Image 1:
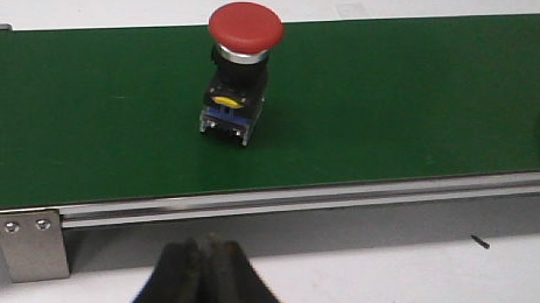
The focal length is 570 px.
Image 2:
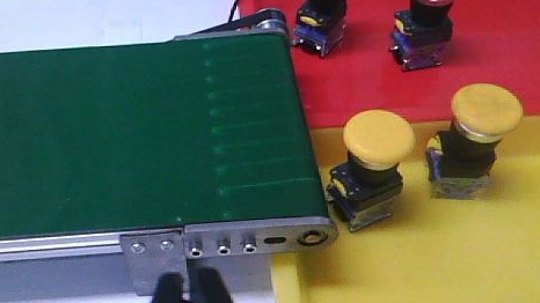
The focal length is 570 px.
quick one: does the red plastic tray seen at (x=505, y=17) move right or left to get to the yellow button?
left

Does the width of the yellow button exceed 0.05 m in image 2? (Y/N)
N

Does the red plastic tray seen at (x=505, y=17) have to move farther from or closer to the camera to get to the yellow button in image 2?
closer

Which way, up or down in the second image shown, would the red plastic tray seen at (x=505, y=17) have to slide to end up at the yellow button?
down

